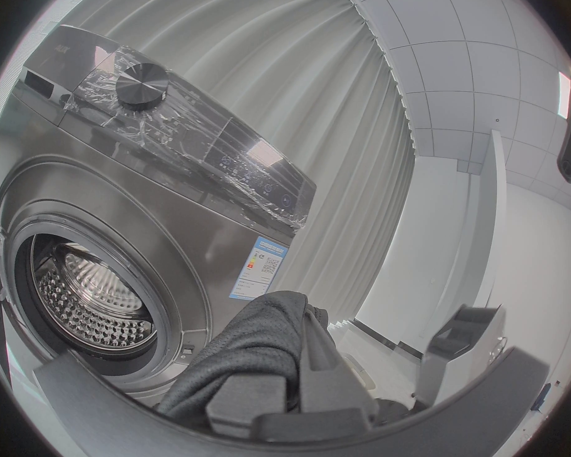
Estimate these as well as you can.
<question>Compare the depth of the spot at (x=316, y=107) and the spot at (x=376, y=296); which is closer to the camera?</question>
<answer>the spot at (x=316, y=107)</answer>
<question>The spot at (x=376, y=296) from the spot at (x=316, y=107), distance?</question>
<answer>about 2362 mm</answer>
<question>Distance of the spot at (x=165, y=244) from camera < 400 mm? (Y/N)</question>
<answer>Y</answer>
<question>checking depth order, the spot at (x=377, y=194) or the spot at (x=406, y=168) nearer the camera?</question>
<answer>the spot at (x=377, y=194)</answer>
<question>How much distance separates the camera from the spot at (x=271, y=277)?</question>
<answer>about 275 mm</answer>
